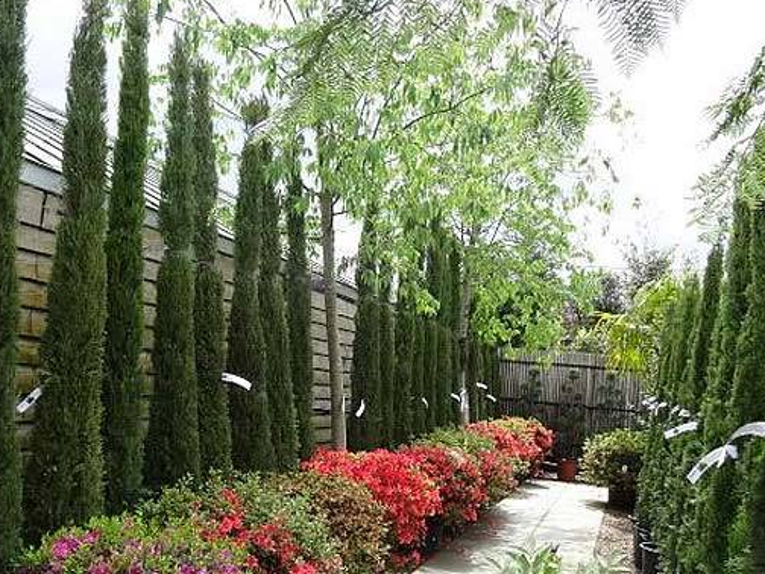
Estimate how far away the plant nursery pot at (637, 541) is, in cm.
735.9
